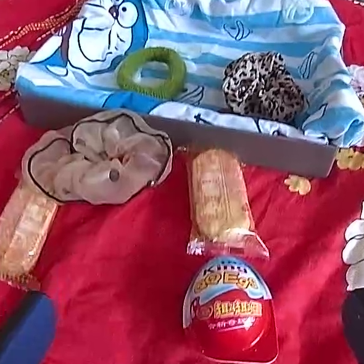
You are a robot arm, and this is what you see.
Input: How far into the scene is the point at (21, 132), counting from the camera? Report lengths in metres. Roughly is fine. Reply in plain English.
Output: Relative to the camera, the point at (21, 132) sits at a depth of 0.36 metres.
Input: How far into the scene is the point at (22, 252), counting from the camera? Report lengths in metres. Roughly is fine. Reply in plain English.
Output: Relative to the camera, the point at (22, 252) sits at a depth of 0.26 metres.
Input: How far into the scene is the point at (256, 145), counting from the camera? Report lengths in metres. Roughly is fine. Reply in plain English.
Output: Relative to the camera, the point at (256, 145) sits at a depth of 0.30 metres.
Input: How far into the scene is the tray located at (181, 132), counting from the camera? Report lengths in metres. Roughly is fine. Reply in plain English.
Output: Relative to the camera, the tray located at (181, 132) sits at a depth of 0.31 metres.
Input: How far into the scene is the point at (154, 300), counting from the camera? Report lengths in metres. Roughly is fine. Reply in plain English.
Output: Relative to the camera, the point at (154, 300) sits at a depth of 0.24 metres.
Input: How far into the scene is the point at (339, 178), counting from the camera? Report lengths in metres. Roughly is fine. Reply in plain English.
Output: Relative to the camera, the point at (339, 178) sits at a depth of 0.30 metres.
